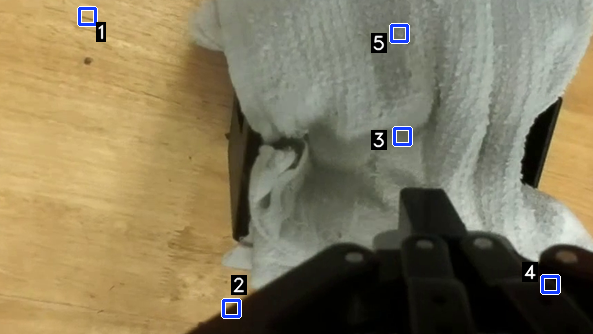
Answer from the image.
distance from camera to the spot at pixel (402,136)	191 millimetres
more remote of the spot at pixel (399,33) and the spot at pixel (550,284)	the spot at pixel (399,33)
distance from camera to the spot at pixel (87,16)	299 millimetres
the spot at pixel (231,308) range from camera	103 millimetres
